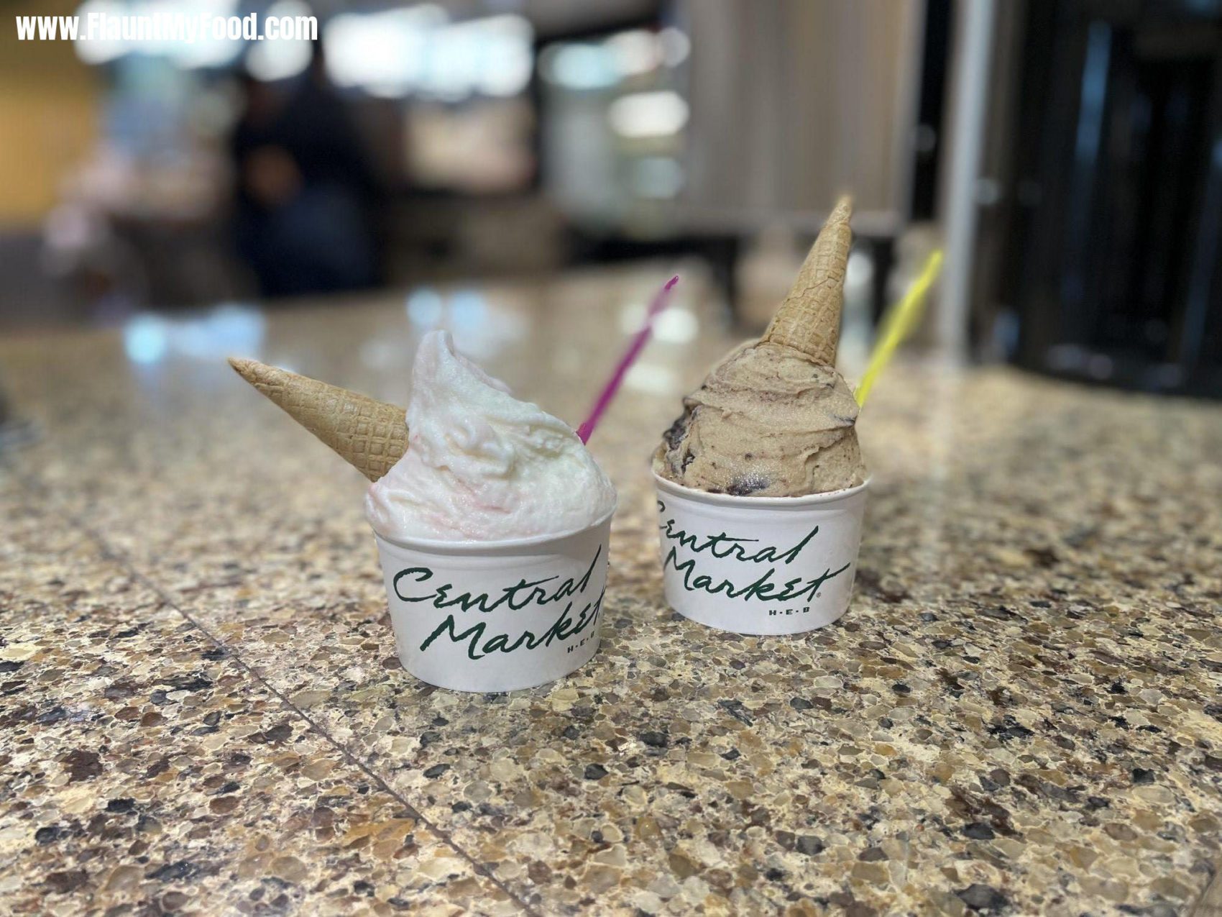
Q: distance camera the white gelato scoop near x=483, y=461
Tell me briefly.
A: I'd estimate 45.3 cm.
Q: Width of the brown gelato scoop near x=776, y=399 please. Tell me briefly.
A: Roughly 6.8 cm.
Q: how long the cup rim near x=492, y=546 is? Tell me briefly.
A: It comes to about 8.4 cm.
Q: How wide must the gripper open to fit around the white gelato scoop near x=483, y=461? Tell me briefly.
A: 7.8 cm, roughly.
